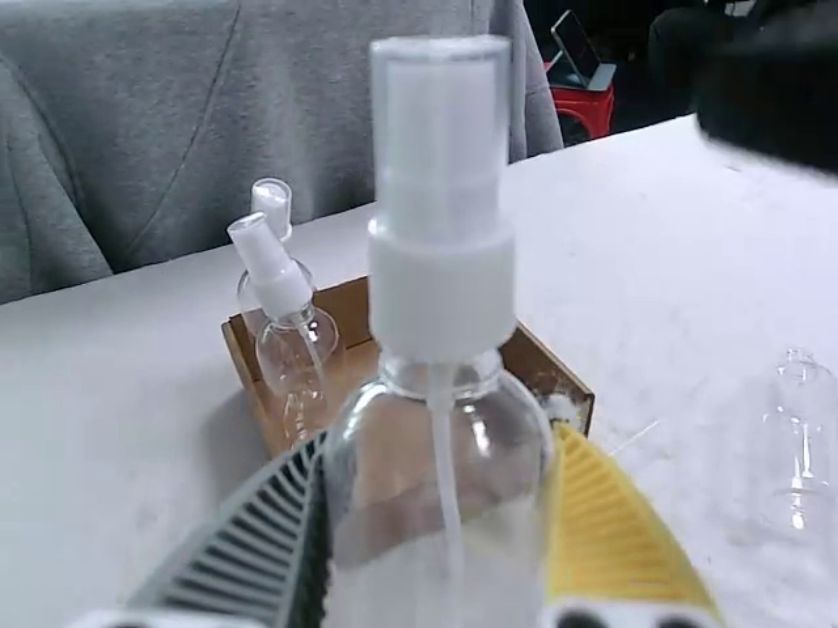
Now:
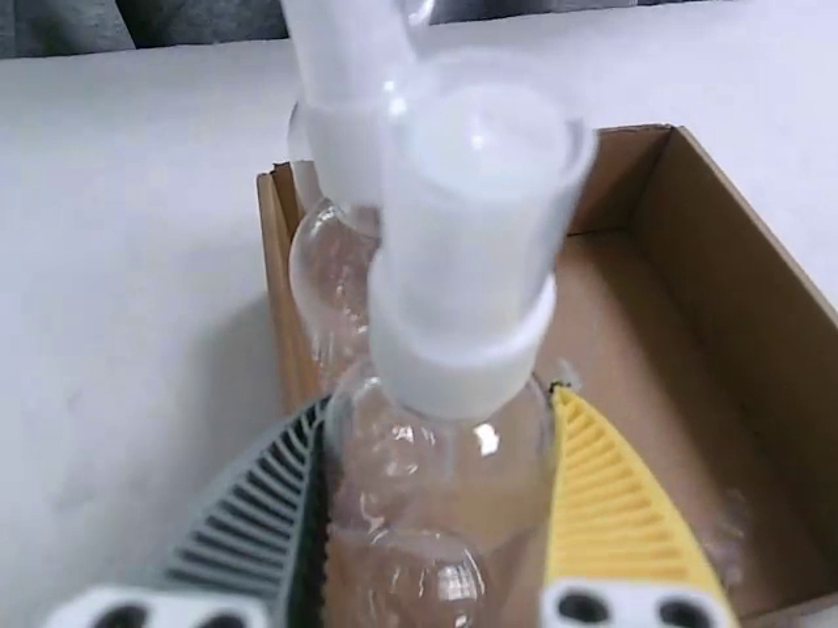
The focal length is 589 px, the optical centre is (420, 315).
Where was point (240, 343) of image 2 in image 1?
[222, 429]
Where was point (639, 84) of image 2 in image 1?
hidden
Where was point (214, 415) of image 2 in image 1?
[214, 469]
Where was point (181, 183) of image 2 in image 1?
[164, 349]
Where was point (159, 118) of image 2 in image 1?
[139, 313]
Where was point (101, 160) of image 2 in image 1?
[107, 347]
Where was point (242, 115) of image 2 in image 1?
[195, 299]
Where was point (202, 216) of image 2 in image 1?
[182, 365]
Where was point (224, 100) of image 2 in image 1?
[181, 292]
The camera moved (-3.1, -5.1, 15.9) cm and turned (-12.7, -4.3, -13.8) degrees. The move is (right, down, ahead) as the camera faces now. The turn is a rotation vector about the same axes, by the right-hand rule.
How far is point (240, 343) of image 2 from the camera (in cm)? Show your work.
Match in image 1: (222, 429)
Lens distortion: small
Without the rotation = (222, 429) rotated by (12.7, 4.3, 13.8) degrees = (266, 254)
Disparity in y = 254 - 343 = -89 px
Pixels from centre = 254 - 315 = -61 px
Depth = (focal length * move down - pixels from centre * move ahead) / disparity = (589 * (-5.1) - (-61) * 15.9) / (-89) = (-3003.9 - (-969.9)) / (-89) = -2034 / (-89) = 22.9 cm
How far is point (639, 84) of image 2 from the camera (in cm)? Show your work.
Match in image 1: hidden, so can't triangulate
Depth by eye ≈ 37.8 cm
